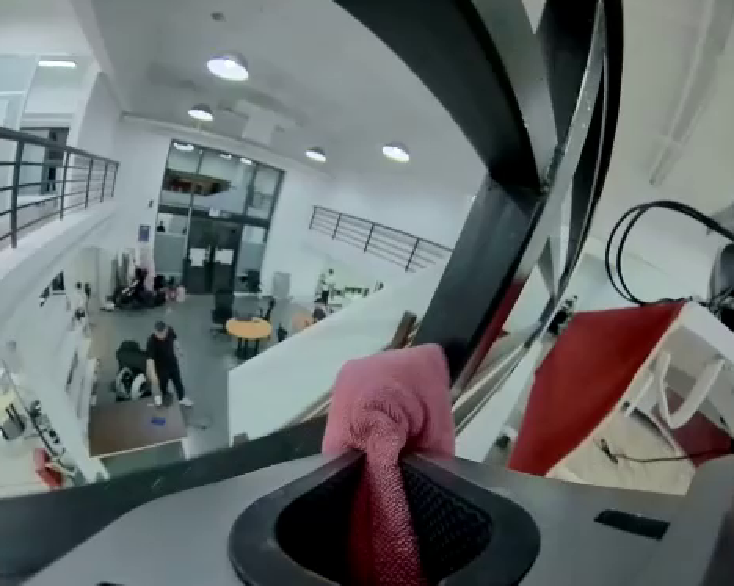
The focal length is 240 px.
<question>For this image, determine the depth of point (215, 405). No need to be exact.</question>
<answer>Maybe 3.39 meters.</answer>
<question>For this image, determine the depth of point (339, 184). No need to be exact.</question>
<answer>Maybe 7.49 meters.</answer>
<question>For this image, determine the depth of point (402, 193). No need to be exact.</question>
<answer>Maybe 5.94 meters.</answer>
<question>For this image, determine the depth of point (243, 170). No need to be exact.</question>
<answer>Maybe 6.58 meters.</answer>
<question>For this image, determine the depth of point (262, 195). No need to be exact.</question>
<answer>Maybe 7.31 meters.</answer>
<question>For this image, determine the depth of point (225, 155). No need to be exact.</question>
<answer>Maybe 6.04 meters.</answer>
